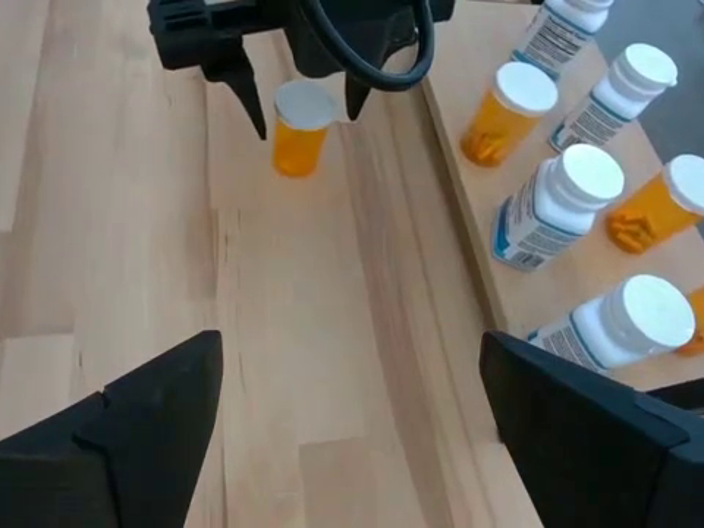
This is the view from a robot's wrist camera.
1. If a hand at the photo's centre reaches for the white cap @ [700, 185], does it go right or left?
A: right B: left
A
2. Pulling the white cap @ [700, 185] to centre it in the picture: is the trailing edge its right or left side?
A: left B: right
B
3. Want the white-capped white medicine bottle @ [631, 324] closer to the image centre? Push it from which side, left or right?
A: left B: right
B
